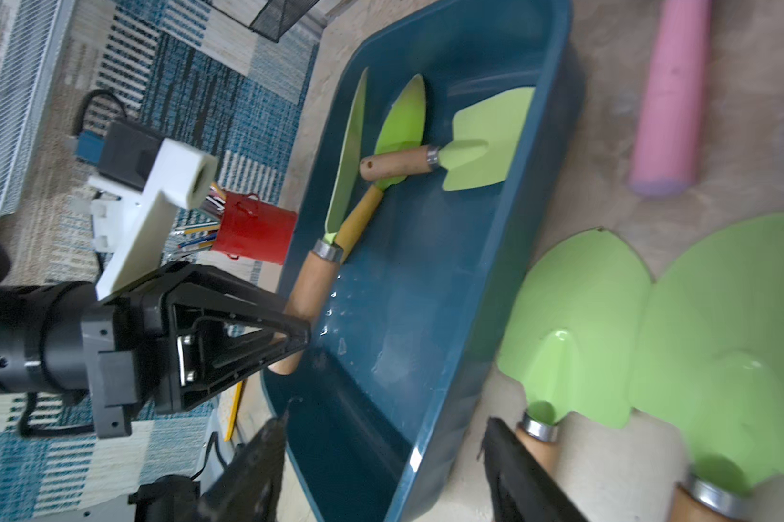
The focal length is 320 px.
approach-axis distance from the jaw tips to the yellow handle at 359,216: 27.6 cm
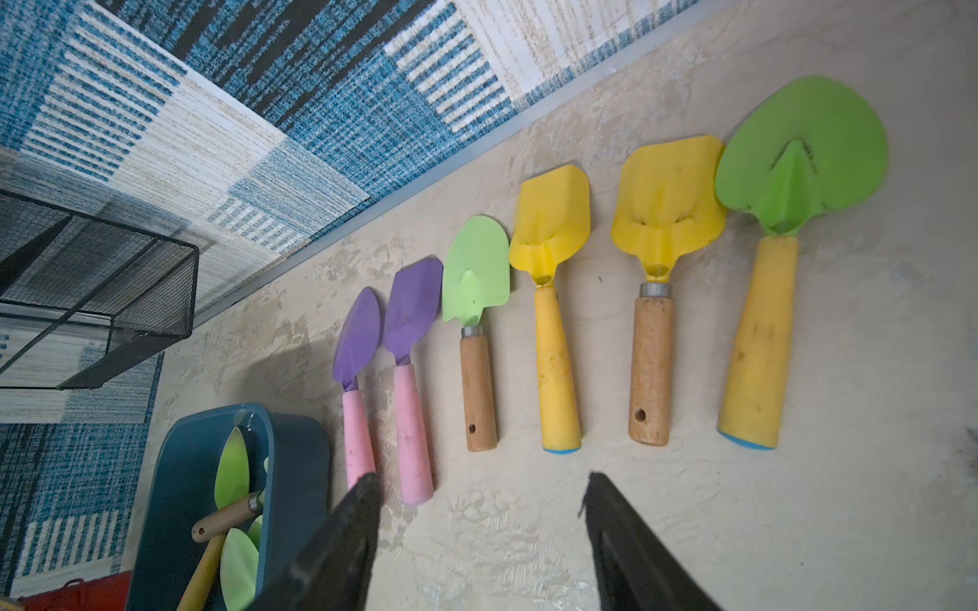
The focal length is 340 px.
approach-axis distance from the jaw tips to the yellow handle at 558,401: 10.9 cm
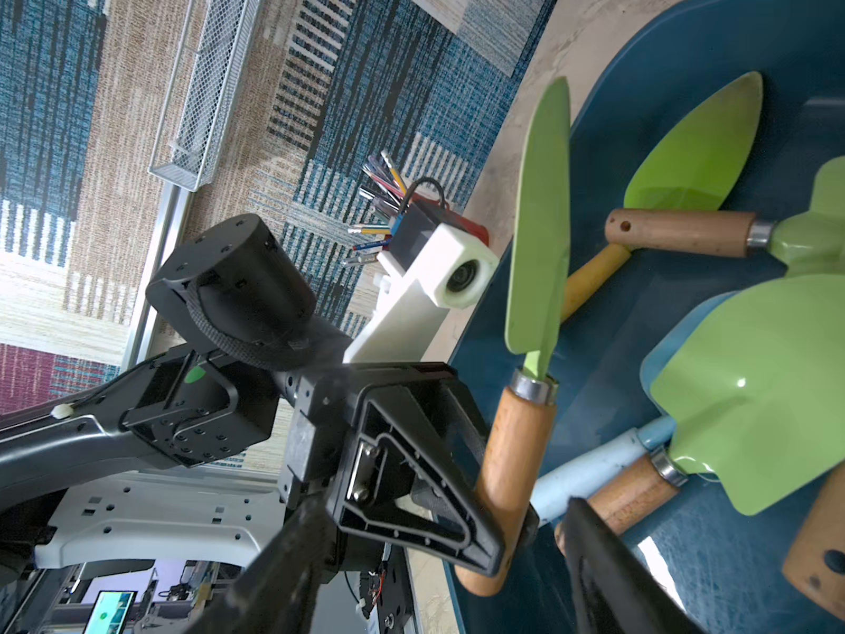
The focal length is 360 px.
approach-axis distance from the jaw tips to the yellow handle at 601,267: 19.7 cm
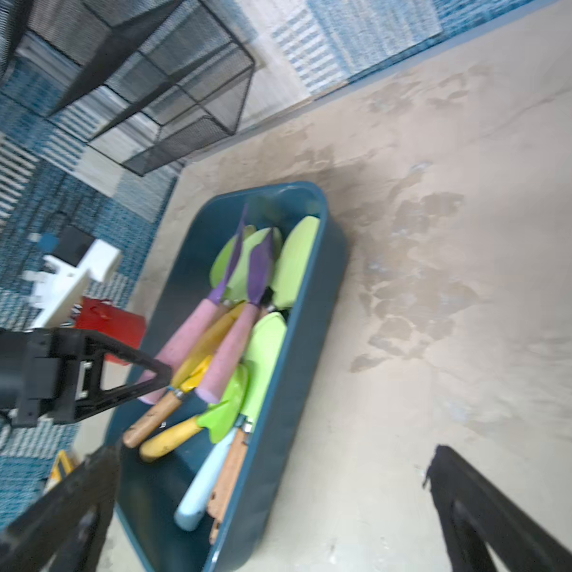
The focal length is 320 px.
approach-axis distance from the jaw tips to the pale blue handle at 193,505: 13.1 cm
